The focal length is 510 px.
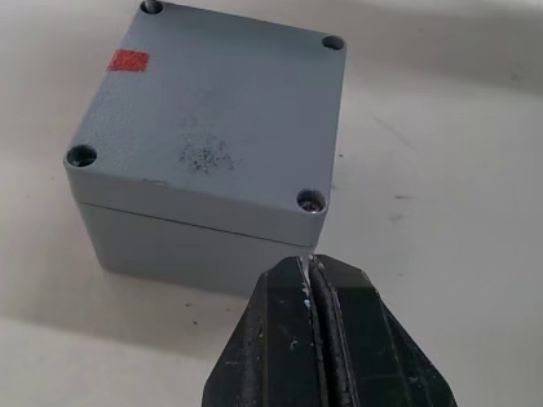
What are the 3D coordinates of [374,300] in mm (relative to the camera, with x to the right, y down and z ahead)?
(15, 14, 74)

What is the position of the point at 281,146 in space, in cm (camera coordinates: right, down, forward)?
(0.3, -1.6, 14.5)

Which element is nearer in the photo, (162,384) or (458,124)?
(162,384)

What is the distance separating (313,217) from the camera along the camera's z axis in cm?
13.4

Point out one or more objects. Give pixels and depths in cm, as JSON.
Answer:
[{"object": "lid", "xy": [212, 116], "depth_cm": 14.9}]

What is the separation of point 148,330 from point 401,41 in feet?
0.658

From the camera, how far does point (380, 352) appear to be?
0.066 m

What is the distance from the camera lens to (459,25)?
29.1cm

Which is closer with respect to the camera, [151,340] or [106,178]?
[106,178]

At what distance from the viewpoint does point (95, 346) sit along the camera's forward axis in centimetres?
15.8

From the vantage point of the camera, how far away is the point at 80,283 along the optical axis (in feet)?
0.558

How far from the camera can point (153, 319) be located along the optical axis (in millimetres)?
166

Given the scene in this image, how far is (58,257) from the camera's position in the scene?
17.5cm

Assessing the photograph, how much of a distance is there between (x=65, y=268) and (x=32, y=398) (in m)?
0.045

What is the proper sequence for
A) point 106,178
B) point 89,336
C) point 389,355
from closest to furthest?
1. point 389,355
2. point 106,178
3. point 89,336

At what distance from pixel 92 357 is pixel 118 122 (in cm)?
7.4

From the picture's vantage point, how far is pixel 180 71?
15.8cm

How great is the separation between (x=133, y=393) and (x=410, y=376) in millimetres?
112
